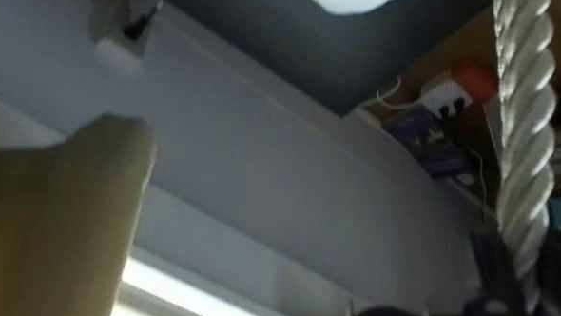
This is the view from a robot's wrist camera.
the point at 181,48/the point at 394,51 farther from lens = point at 181,48
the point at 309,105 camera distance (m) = 1.6
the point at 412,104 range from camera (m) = 1.7
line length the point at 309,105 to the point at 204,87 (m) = 0.3
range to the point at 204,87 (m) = 1.4
